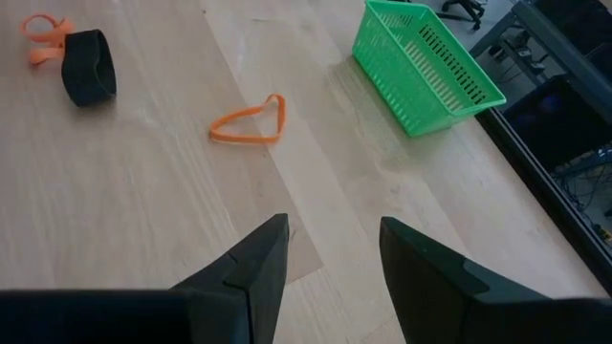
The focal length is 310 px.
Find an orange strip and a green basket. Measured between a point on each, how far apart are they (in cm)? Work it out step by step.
Orange strip: pixel (226, 138), depth ≈ 22.9 cm
Green basket: pixel (438, 65), depth ≈ 37.2 cm
Gap in the image plane ≈ 24.2 cm
Depth gap = 37.2 - 22.9 = 14.3 cm
Distance = √(gap in the image plane² + depth gap²) = √(24.2² + 14.3²) = 28.1 cm
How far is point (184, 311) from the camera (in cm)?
3.4
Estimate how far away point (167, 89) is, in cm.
23.2
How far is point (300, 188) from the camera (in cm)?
23.7
